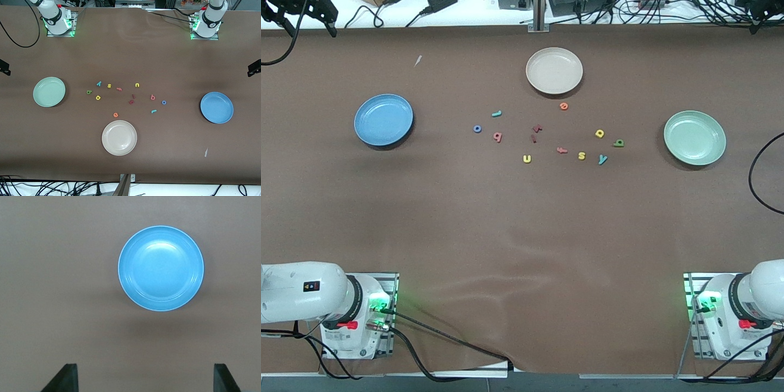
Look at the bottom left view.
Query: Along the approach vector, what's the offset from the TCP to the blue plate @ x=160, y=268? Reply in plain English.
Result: Measured along the approach axis, the fingertips are short of the blue plate @ x=160, y=268 by 39.1 centimeters.
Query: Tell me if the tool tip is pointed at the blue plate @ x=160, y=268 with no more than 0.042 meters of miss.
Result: No
